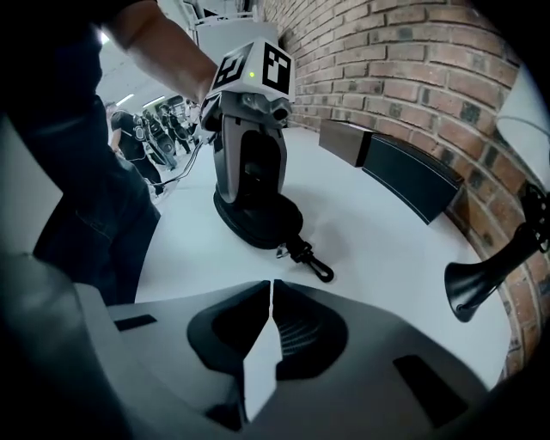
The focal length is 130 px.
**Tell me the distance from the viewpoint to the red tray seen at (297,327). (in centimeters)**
no red tray in view

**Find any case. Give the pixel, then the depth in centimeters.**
(257,225), 13.7 cm

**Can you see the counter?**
yes

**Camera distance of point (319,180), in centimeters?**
26.5 cm

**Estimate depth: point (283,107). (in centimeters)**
13.0 cm

